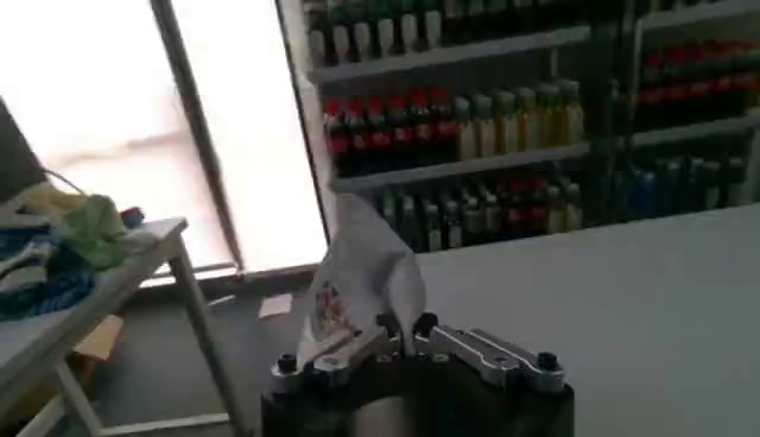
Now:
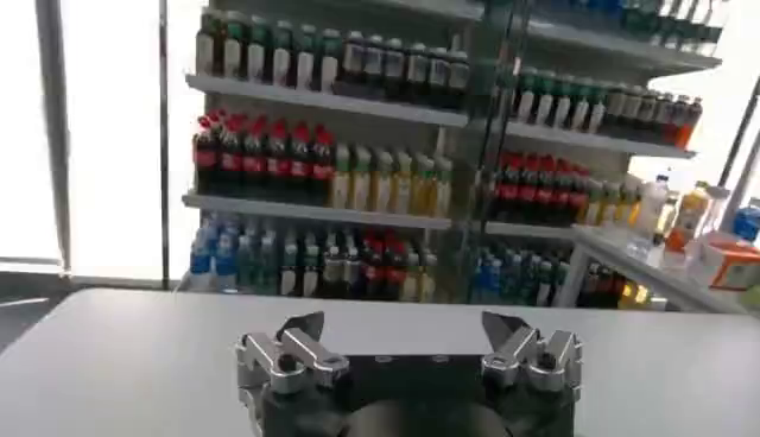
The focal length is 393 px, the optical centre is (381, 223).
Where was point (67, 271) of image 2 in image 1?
[241, 270]
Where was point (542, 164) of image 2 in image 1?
[687, 53]
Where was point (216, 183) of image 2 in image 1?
[353, 164]
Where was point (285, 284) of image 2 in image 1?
[432, 243]
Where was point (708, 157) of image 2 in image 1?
out of view
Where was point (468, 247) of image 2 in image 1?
[614, 167]
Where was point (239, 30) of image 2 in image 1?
[339, 12]
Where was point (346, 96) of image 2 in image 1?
[455, 46]
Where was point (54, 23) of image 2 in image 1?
[182, 65]
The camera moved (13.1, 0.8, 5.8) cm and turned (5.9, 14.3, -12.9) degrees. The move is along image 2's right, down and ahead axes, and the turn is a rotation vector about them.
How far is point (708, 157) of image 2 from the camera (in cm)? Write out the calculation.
Match in image 1: out of view, so can't triangulate
Estimated depth ≈ 220.6 cm
